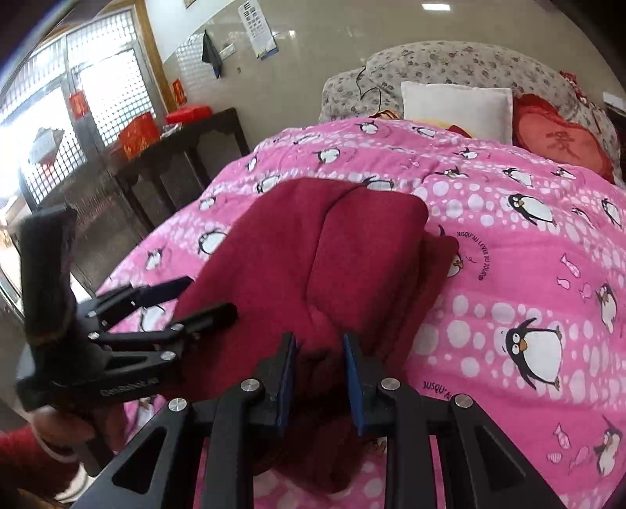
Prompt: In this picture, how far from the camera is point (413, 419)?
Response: Around 2.4 in.

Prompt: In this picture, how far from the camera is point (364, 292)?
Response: Around 5.3 in.

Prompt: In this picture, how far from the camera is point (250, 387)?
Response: Around 3.0 in.

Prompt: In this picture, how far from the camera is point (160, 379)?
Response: Around 3.8 in.

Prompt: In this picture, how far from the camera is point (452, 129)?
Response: Around 20.1 in.

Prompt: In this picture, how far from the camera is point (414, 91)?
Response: Around 24.1 in.

